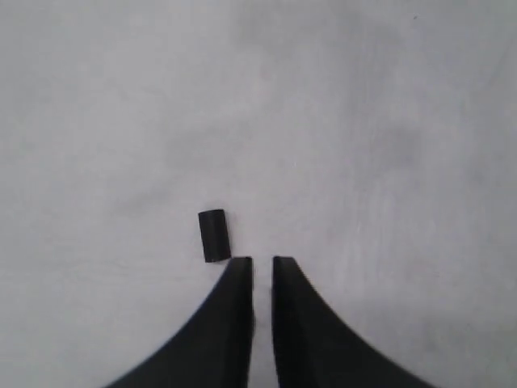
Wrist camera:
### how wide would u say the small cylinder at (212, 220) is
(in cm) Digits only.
1.8

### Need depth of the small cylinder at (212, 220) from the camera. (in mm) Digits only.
264

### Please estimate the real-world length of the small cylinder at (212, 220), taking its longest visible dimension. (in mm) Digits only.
34

